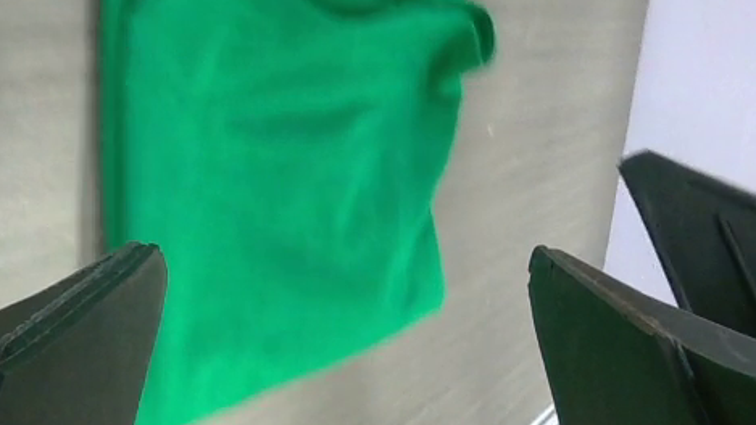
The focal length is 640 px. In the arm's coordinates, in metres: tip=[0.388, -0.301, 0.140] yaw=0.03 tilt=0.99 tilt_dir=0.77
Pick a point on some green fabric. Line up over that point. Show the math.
Green fabric: pixel (290, 34)
Going straight down, the gripper lands at: (101, 170)
Gap right in the image: about 0.077 m
Gap up in the image: about 0.045 m
Image right, in the arm's axes = (cos(yaw), sin(yaw)) = (cos(0.03), sin(0.03)) = (1.000, 0.030)
Image up, in the arm's axes = (-sin(yaw), cos(yaw)) = (-0.030, 1.000)
Move = gap right * image right + gap up * image up = 0.077 * (1.000, 0.030) + 0.045 * (-0.030, 1.000) = (0.076, 0.047) m
Goal = tip + move = (0.388, -0.301) + (0.076, 0.047) = (0.464, -0.254) m
Length of the move = sqrt(0.076^2 + 0.047^2) = 0.089 m
Lined up before the move (within 0.02 m)? 0.089 >= 0.02, so no
